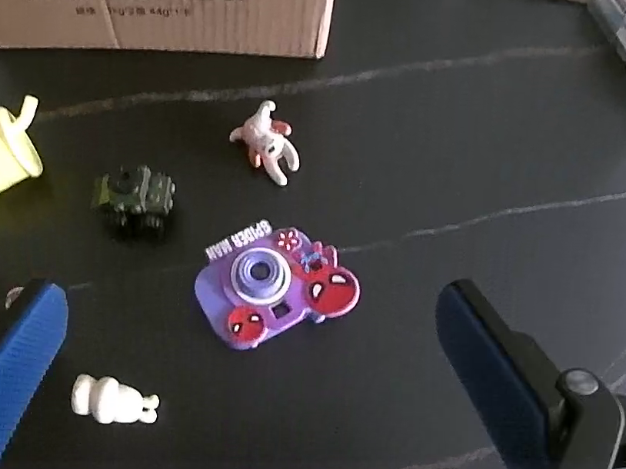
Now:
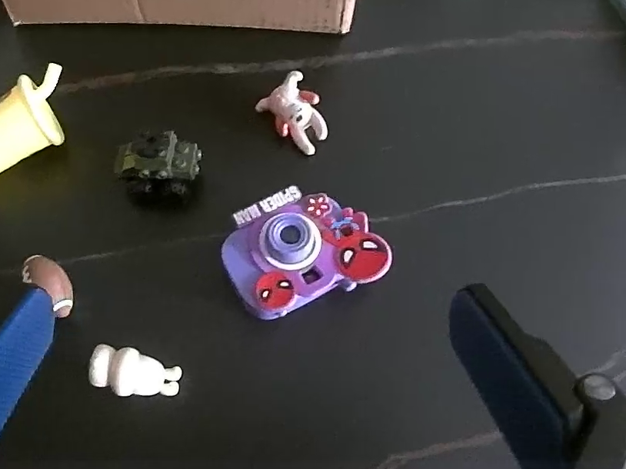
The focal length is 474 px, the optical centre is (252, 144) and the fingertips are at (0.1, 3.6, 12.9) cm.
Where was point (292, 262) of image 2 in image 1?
[261, 297]
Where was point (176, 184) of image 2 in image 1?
[151, 217]
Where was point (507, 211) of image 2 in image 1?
[479, 239]
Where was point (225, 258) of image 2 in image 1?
[198, 293]
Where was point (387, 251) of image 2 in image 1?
[355, 284]
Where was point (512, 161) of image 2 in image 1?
[486, 187]
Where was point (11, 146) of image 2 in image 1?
out of view
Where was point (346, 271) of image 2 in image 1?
[315, 305]
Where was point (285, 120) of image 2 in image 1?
[258, 151]
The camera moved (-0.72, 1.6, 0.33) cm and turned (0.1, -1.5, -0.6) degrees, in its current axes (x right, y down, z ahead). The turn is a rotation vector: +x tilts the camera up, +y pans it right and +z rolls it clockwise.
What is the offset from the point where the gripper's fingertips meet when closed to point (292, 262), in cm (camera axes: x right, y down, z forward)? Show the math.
Same point in image 1: (261, 297)
Lens distortion: too large to triangulate
Depth ≈ 18.1 cm
Right of the camera = (x - centre x) * depth / focal length = (292 - 252) * 18.1 / 474 = 1.5 cm
Down from the camera = (y - centre y) * depth / focal length = (262 - 144) * 18.1 / 474 = 4.5 cm
Offset = (right, down, depth) - fingertips = (1.5, 4.5, 18.1) - (0.1, 3.6, 12.9) = (1.4, 0.9, 5.2) cm
Between the fingers? no
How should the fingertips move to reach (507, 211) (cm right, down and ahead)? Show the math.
Same point in image 1: (479, 239)
Lens distortion: noticeable, but triangulation still works here
Corrected for the turn = (479, 239) rotated by (-0.1, 1.5, 0.6) degrees = (494, 244)
Parallax in y = 244 - 211 = 33 px
Pixels from centre = 244 - 144 = 100 px
Depth = (focal length * move down - pixels from centre * move ahead) / parallax = (474 * 1.6 - 100 * 0.33) / 33 = (758.4 - 33) / 33 = 725.4 / 33 = 22.0 cm
Right of the camera ≈ 13.3 cm
Down from the camera ≈ 3.5 cm
Offset = (right, down, depth) - fingertips = (13.3, 3.5, 22.0) - (0.1, 3.6, 12.9) = (13.2, -0.1, 9.1) cm
Between the fingers? no
